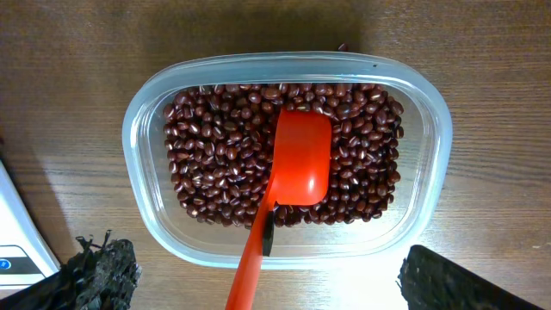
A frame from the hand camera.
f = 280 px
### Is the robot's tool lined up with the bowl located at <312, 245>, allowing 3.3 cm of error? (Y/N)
N

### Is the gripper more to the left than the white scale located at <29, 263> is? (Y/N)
N

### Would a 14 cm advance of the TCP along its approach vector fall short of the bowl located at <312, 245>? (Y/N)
N

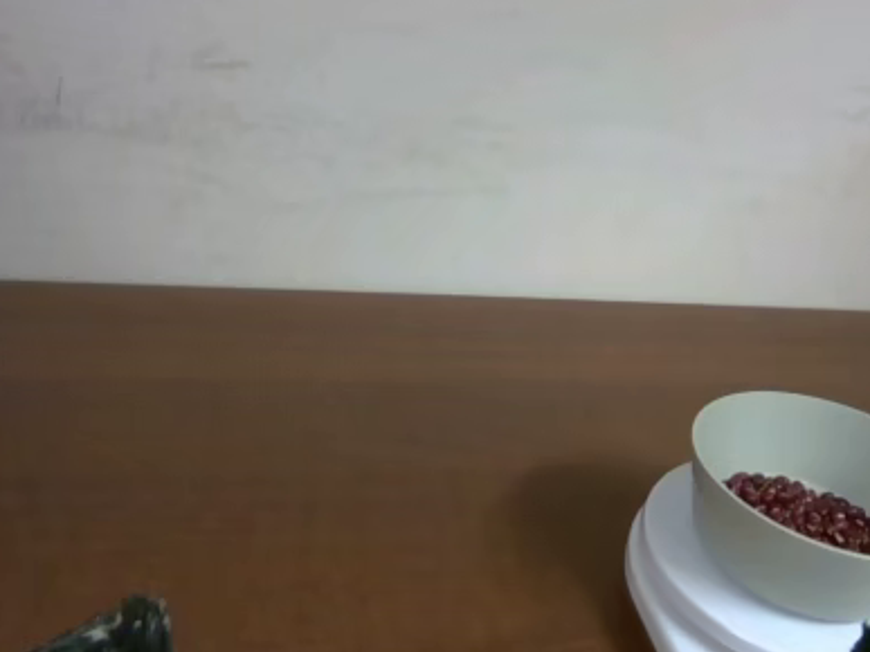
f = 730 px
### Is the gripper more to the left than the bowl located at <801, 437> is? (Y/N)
Y

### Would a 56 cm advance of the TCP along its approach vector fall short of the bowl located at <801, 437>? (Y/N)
N

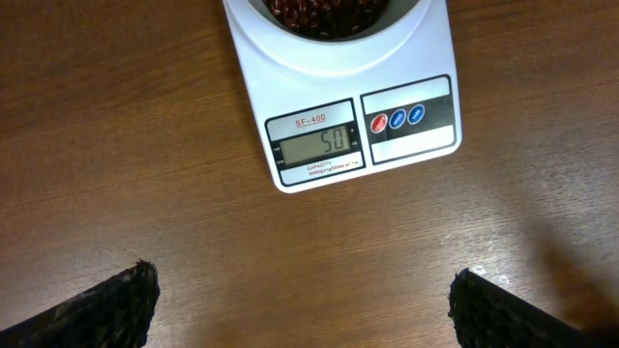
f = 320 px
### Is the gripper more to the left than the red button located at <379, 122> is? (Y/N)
Y

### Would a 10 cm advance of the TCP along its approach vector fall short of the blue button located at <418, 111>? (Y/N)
Y

